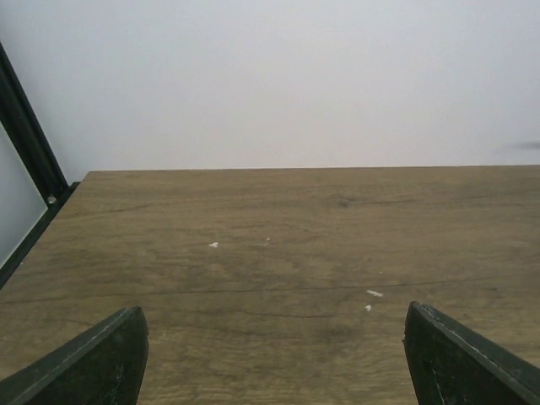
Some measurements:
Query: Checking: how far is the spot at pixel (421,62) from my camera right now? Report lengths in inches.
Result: 16.5 in
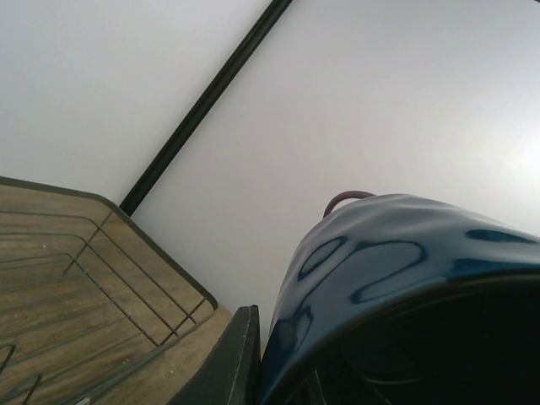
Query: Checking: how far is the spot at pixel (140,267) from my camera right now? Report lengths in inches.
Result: 24.7 in
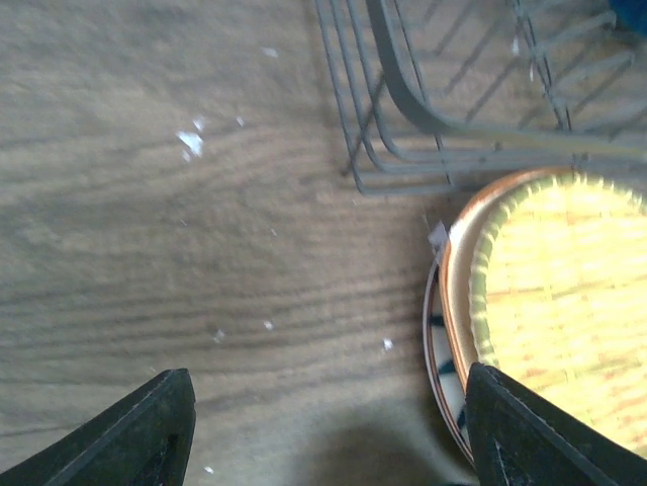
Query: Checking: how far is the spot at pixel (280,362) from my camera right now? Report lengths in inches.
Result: 8.2 in
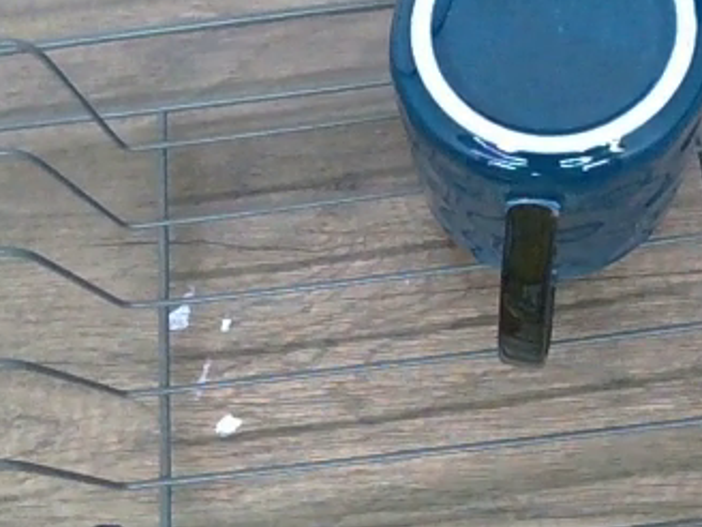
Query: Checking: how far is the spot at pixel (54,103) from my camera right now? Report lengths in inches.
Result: 13.6 in
